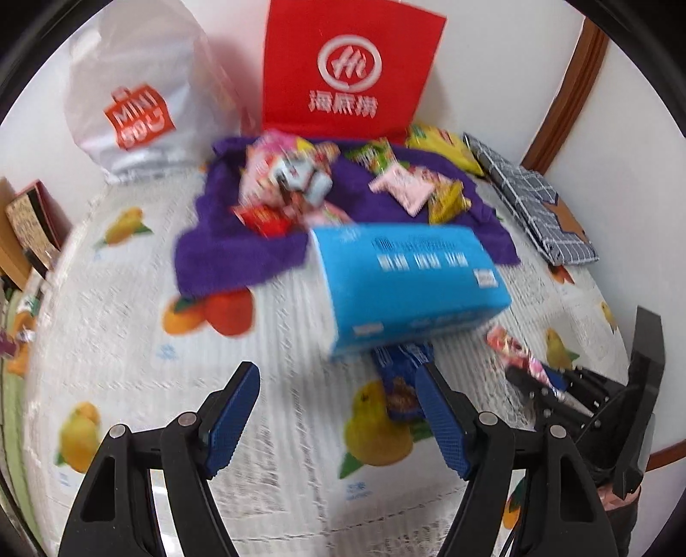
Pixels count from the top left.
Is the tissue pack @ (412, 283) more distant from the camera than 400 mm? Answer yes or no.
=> No.
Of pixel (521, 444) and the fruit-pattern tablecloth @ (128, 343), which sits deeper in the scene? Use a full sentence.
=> Of pixel (521, 444) and the fruit-pattern tablecloth @ (128, 343), the one with the larger depth is the fruit-pattern tablecloth @ (128, 343).
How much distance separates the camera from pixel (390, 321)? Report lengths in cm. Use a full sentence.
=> The z-distance from the camera to pixel (390, 321) is 16 cm.
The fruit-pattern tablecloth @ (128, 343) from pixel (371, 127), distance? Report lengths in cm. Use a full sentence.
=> distance from the fruit-pattern tablecloth @ (128, 343) to pixel (371, 127) is roughly 40 cm
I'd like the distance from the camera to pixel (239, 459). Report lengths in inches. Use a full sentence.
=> The camera is separated from pixel (239, 459) by 6 in.
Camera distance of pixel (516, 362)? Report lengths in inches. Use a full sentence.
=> Pixel (516, 362) appears at a camera distance of 8 in.
